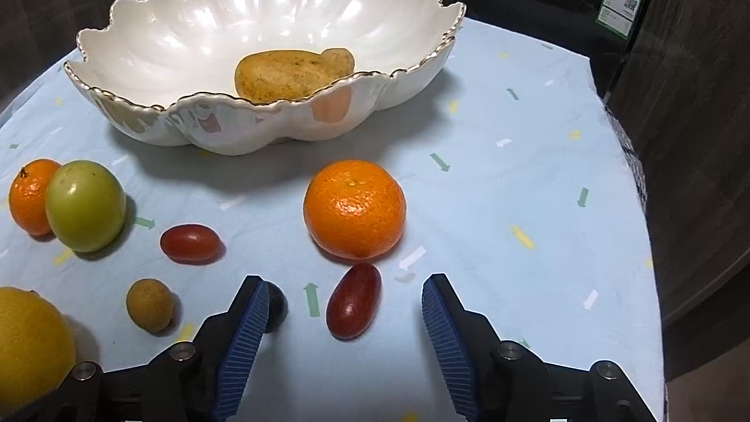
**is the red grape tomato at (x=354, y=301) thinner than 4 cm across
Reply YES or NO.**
YES.

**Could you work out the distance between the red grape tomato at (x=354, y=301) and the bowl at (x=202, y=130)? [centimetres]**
9.6 cm

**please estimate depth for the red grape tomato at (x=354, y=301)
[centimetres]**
13.1 cm.

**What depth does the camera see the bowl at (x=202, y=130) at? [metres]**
0.144 m or so.

